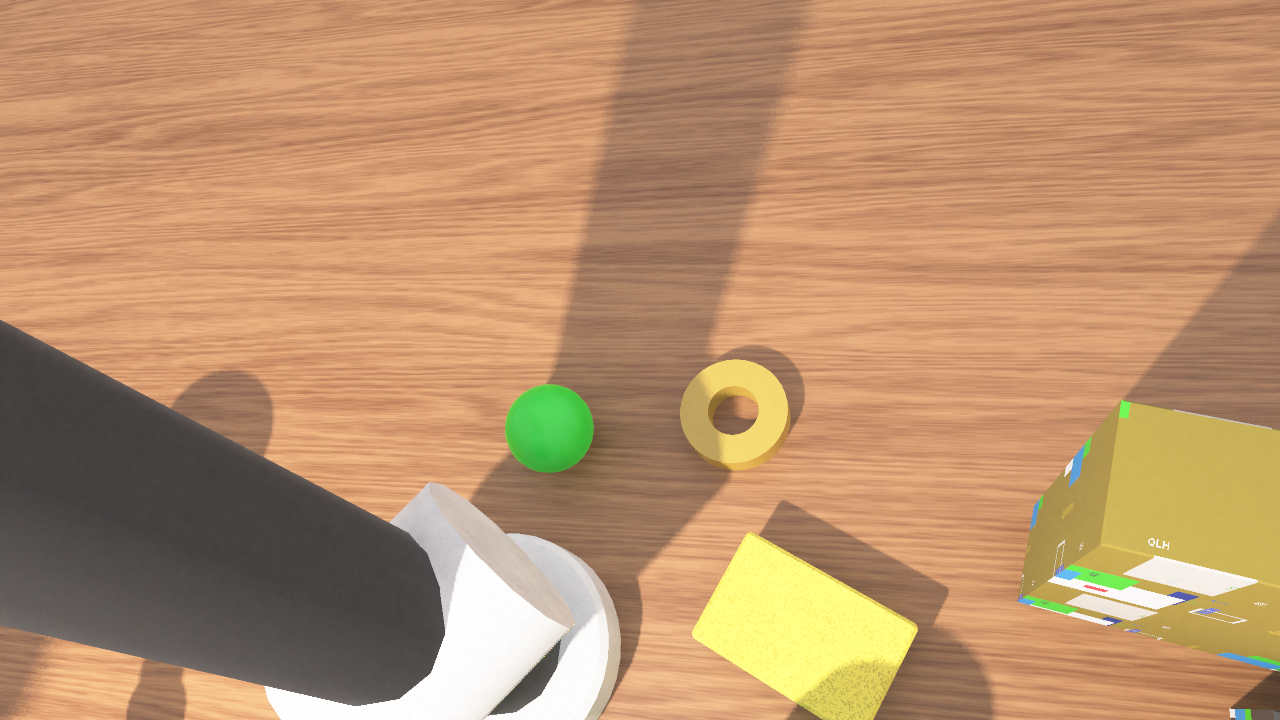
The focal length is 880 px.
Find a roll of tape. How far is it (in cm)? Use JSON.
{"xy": [726, 386], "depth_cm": 55.5}
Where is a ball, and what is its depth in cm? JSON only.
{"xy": [549, 428], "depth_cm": 53.7}
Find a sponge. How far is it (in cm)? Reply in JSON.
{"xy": [804, 632], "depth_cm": 47.7}
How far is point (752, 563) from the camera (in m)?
0.497
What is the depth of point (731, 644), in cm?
48.4
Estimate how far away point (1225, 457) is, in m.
0.309
